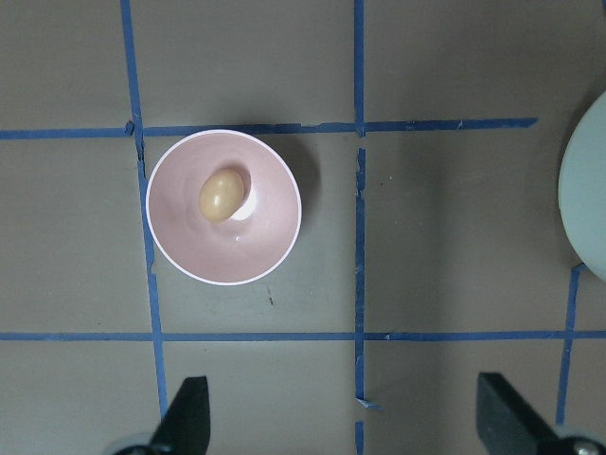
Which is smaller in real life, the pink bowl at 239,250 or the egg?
egg
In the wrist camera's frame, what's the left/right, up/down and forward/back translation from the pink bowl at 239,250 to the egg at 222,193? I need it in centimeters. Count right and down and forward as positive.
[-1.4, -6.0, -2.4]
